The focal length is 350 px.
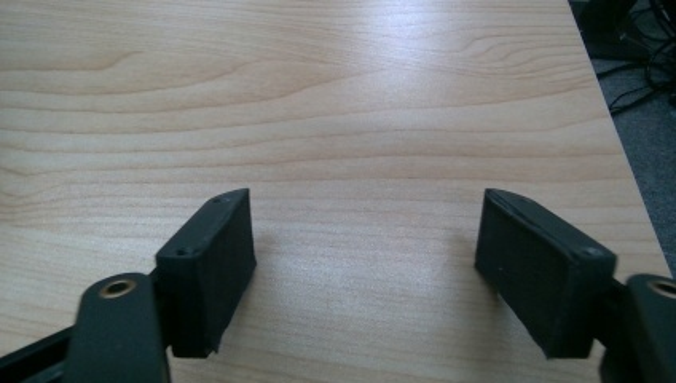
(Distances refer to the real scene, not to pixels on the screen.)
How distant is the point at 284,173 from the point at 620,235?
11.1cm

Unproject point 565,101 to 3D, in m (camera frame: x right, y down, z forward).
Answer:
(0.090, -0.036, 0.137)

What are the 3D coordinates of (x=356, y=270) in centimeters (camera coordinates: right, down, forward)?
(0.6, 2.4, 10.4)

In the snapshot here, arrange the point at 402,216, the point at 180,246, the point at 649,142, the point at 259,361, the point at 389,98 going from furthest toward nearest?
the point at 649,142
the point at 389,98
the point at 402,216
the point at 259,361
the point at 180,246

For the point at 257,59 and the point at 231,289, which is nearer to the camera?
the point at 231,289

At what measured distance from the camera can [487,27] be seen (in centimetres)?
15.9

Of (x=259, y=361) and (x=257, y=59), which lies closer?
(x=259, y=361)

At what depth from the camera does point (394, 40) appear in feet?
0.510

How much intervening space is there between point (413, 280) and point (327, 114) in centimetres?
7.0

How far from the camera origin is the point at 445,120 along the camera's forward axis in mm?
132

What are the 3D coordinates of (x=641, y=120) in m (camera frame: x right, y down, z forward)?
(0.989, -0.230, 1.119)

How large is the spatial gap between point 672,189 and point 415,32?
1.242 m

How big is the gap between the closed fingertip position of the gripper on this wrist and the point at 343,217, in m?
0.007

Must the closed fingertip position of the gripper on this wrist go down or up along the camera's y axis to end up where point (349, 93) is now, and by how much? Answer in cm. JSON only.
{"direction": "up", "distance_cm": 4.6}

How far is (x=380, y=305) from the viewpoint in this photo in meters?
0.099

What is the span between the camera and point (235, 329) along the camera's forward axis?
0.096m

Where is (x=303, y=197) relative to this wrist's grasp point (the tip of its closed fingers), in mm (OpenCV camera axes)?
(-20, -5, 4)

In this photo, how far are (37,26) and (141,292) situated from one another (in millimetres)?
174

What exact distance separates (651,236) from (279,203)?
4.68 inches

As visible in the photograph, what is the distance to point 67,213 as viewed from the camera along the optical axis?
0.372 ft

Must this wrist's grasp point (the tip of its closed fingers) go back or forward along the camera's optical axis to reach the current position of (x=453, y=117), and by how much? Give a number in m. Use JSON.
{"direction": "forward", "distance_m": 0.021}

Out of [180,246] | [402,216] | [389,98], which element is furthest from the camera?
[389,98]

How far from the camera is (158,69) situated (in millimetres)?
147

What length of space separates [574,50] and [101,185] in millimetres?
198

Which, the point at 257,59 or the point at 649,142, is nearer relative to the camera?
the point at 257,59

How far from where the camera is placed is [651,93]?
3.867 feet

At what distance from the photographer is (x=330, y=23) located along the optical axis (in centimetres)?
16.2
